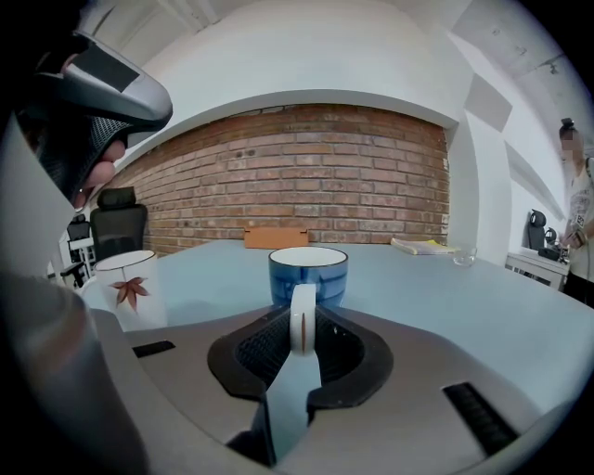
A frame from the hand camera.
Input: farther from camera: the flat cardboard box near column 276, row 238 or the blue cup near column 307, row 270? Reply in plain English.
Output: As for the flat cardboard box near column 276, row 238 and the blue cup near column 307, row 270, the farther away is the flat cardboard box.
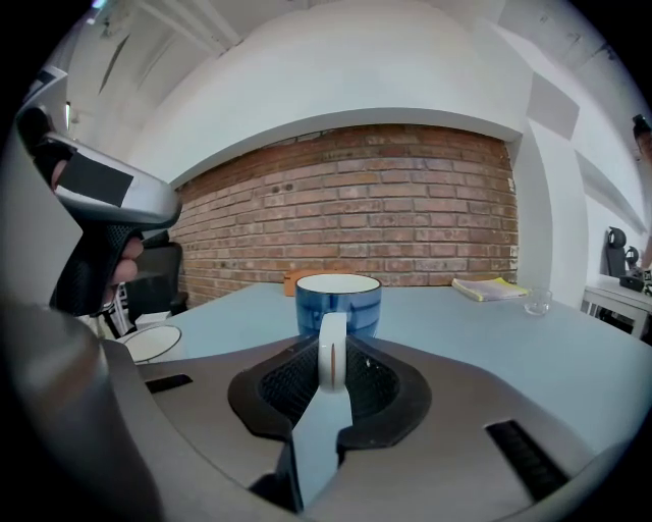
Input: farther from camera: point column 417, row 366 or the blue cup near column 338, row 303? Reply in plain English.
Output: As for point column 417, row 366 and the blue cup near column 338, row 303, the farther away is the blue cup near column 338, row 303.
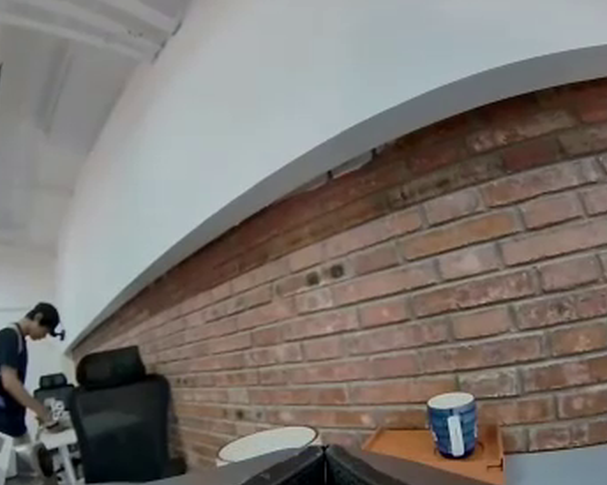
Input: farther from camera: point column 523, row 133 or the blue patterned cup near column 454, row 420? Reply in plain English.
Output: As for point column 523, row 133 and the blue patterned cup near column 454, row 420, the farther away is point column 523, row 133.
